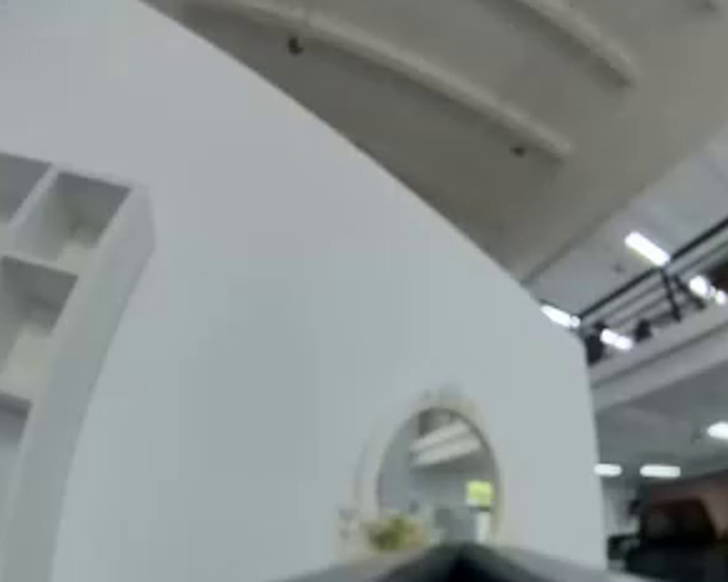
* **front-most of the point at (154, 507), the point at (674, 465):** point at (154, 507)
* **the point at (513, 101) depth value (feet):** 15.7
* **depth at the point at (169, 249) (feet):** 4.2
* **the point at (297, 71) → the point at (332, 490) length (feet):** 16.9
